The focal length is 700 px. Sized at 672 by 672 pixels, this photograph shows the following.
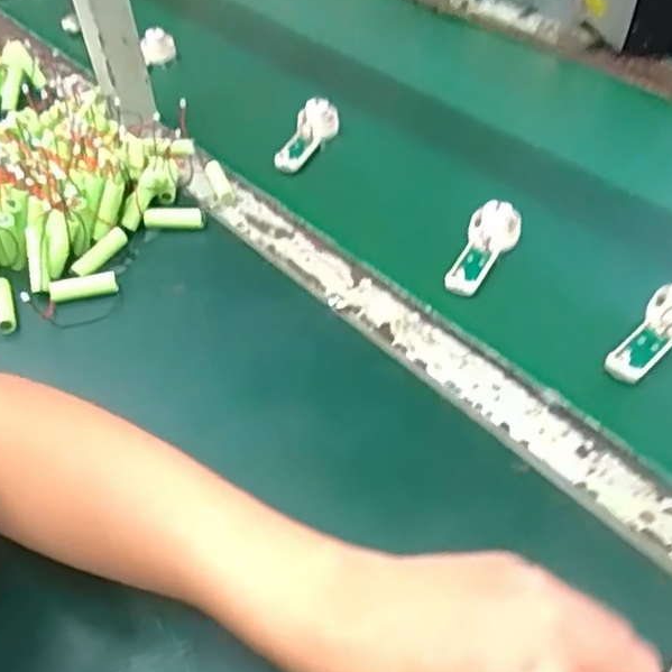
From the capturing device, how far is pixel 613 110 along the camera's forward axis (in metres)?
0.804

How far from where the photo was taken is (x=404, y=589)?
0.923ft

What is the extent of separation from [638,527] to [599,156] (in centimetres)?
55.9

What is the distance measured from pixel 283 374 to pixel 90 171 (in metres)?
0.263

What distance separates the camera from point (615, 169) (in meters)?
0.824

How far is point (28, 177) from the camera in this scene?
56.9cm

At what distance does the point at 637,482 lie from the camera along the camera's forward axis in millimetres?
412

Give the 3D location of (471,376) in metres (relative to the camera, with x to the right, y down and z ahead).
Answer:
(0.092, 0.029, 0.478)

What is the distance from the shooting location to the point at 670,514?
39.6 centimetres

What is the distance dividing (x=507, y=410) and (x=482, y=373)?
36mm

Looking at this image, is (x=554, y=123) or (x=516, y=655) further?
(x=554, y=123)

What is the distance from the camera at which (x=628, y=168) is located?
80.8cm

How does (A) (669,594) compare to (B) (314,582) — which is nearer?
(B) (314,582)

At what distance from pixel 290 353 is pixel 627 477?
232 millimetres

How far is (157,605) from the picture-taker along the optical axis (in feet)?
1.173

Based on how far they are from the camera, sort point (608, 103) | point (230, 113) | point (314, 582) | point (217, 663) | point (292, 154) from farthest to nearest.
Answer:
point (230, 113) > point (608, 103) > point (292, 154) > point (217, 663) > point (314, 582)

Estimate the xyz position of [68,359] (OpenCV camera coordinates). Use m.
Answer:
(-0.195, 0.018, 0.508)

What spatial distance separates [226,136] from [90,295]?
1.509ft

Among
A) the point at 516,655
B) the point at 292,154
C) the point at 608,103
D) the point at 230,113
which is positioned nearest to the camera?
the point at 516,655

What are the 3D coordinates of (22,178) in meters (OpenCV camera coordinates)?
(-0.249, -0.123, 0.568)

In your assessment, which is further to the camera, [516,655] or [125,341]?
[125,341]

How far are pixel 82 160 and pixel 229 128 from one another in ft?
1.179

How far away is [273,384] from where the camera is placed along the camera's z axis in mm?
481
